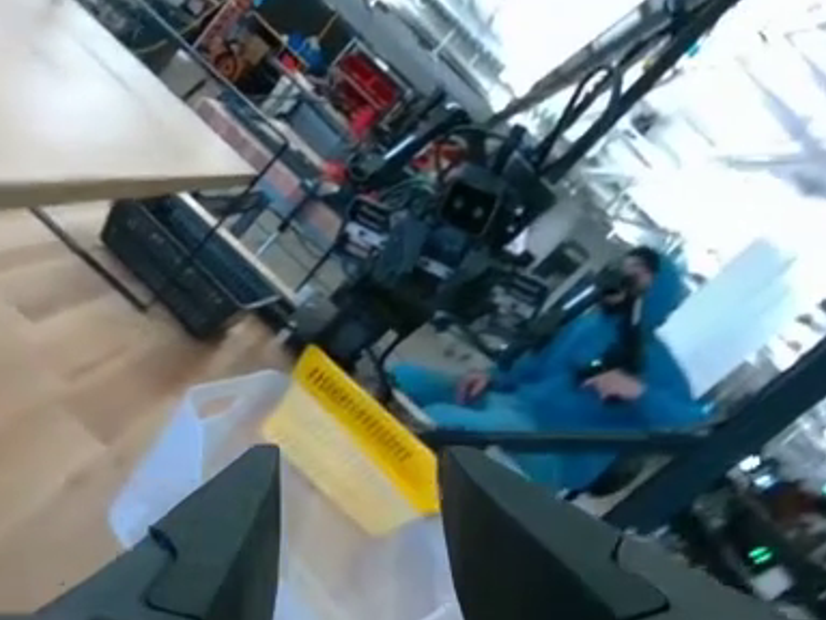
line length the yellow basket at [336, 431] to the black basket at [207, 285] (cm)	17.3
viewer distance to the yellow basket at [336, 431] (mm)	537
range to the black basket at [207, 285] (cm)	60.1
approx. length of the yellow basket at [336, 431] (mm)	148
